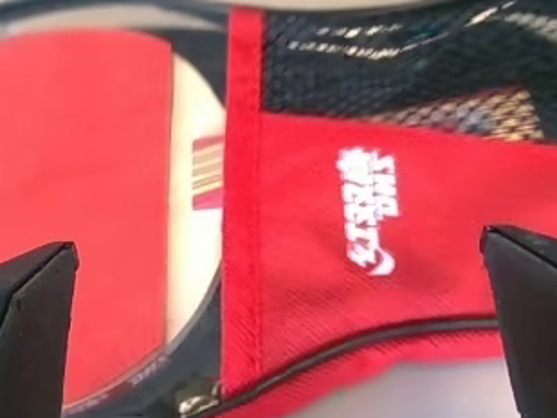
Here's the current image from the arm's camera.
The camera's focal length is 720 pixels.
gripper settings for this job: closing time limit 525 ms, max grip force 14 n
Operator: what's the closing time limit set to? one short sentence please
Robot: the closing time limit is 525 ms.
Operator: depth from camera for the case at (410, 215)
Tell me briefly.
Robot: Around 20.2 centimetres.
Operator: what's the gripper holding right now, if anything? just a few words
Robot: nothing, as far as i can see
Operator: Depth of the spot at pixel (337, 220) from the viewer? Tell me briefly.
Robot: The depth is 20.4 centimetres.
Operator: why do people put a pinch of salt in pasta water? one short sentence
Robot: it seasons the pasta while it cooks.
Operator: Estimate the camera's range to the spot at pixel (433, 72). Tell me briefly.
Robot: The camera is 23.4 centimetres from the spot at pixel (433, 72).
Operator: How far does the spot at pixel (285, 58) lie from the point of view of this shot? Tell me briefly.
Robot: Looks like 24.4 centimetres.
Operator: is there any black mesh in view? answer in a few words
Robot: yes, there is
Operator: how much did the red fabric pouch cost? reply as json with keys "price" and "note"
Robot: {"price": null, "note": "can't tell the price from the photo"}
